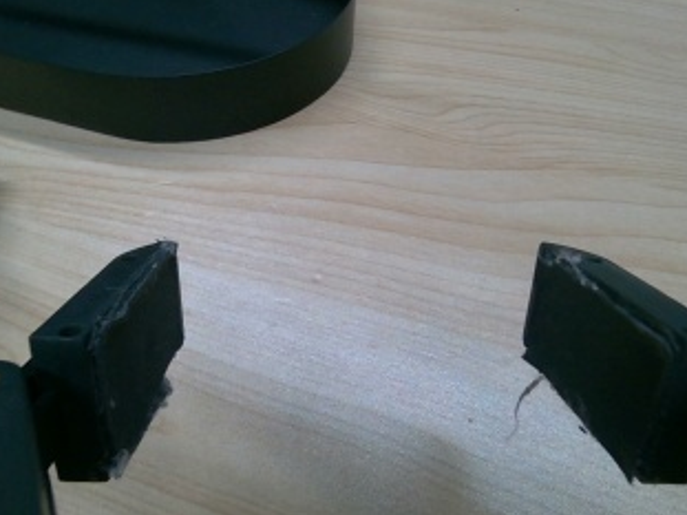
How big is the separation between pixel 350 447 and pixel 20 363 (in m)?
0.10

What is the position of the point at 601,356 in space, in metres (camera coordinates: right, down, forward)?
(0.040, 0.016, 0.077)

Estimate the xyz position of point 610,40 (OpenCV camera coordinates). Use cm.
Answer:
(13.3, -10.8, 24.5)

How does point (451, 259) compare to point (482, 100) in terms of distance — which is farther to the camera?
point (482, 100)

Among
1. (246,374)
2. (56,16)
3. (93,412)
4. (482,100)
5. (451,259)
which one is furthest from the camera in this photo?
(56,16)

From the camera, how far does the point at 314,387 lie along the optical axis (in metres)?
0.13

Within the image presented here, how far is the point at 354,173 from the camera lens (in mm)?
181

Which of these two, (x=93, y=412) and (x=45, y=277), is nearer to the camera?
(x=93, y=412)

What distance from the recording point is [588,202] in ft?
0.58

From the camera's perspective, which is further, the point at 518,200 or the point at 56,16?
the point at 56,16

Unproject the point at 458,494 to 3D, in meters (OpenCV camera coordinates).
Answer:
(0.028, 0.057, 0.118)

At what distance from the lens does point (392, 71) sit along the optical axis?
222 mm

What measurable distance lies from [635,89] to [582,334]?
7.42 inches

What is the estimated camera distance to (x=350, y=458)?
12.1 centimetres

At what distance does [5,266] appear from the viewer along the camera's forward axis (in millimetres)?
149

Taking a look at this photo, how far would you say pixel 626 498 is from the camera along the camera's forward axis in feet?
0.39

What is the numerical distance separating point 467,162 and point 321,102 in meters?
0.07

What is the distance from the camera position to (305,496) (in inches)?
4.54

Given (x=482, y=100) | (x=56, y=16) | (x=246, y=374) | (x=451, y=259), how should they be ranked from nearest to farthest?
(x=246, y=374)
(x=451, y=259)
(x=482, y=100)
(x=56, y=16)

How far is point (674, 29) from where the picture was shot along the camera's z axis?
254mm

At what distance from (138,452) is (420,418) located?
7.3 centimetres

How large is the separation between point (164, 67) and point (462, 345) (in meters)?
0.18

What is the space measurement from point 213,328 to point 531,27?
0.22 meters
